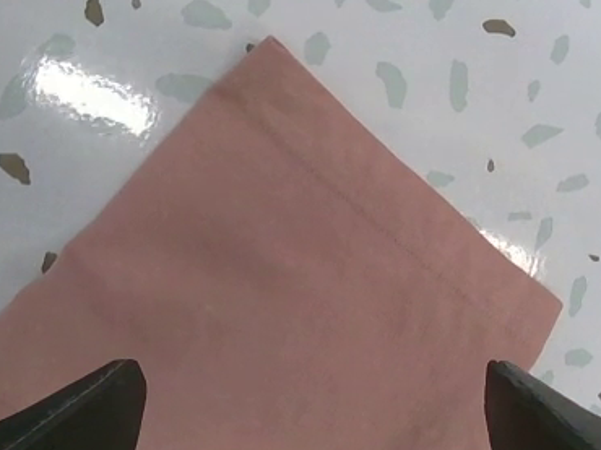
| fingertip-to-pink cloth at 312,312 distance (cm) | 10 |
